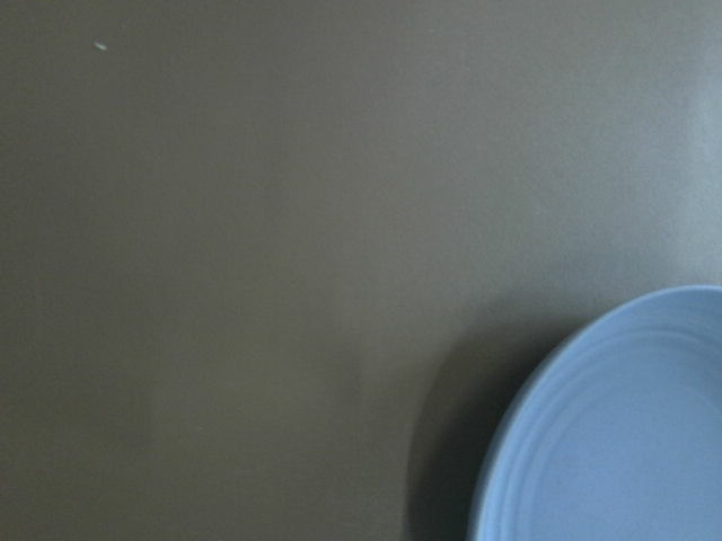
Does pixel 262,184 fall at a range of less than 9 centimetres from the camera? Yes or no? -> No.
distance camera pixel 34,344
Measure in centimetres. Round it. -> 18 centimetres.
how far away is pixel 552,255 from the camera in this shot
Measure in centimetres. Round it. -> 24 centimetres.
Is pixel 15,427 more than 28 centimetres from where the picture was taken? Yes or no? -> No.
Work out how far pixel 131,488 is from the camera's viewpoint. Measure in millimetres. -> 186 millimetres.
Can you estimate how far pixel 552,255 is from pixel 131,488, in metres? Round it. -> 0.20 metres.
